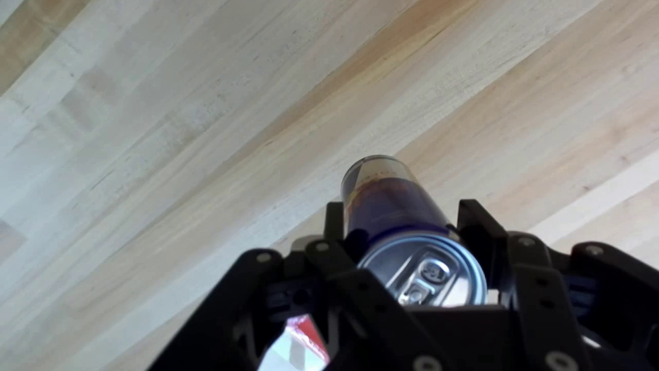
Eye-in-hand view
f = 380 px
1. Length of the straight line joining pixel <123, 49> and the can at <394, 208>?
approx. 29.6 centimeters
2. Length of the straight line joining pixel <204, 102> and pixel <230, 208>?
approx. 11.1 centimeters
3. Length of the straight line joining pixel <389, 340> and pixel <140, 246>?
approx. 39.6 centimeters
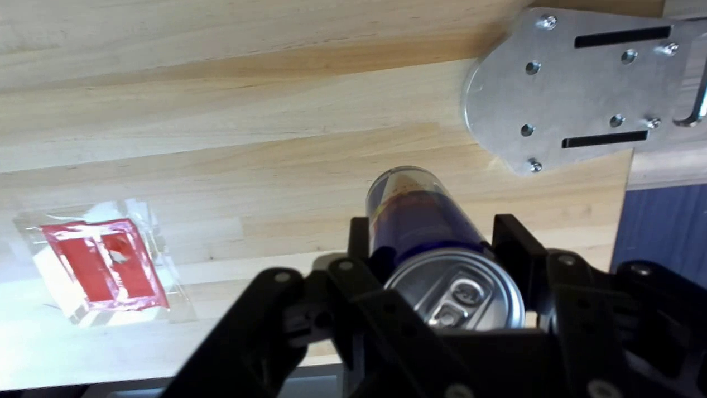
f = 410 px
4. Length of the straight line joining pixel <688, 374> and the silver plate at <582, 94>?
approx. 42.7 centimeters
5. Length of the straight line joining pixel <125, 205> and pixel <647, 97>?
approx. 64.8 centimeters
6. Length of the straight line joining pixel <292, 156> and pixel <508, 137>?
approx. 25.9 centimeters
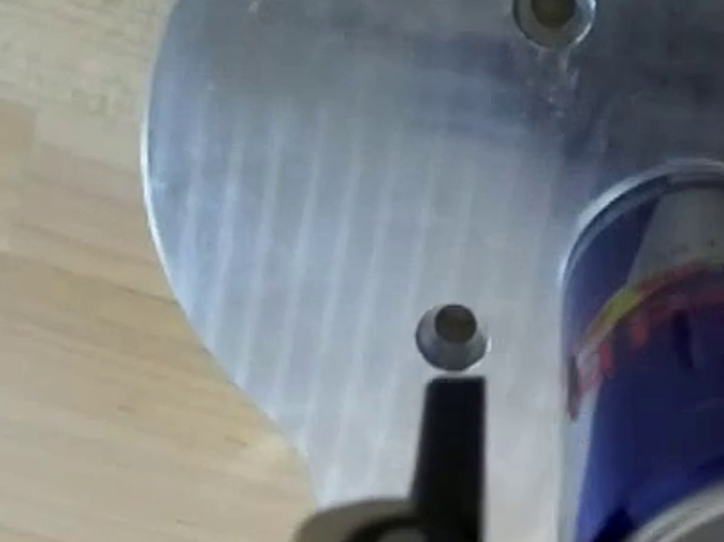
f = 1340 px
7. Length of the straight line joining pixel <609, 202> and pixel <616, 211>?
approx. 0.7 centimeters
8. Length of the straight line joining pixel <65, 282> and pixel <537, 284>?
approx. 10.6 centimeters
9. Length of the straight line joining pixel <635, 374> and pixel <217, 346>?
approx. 12.3 centimeters
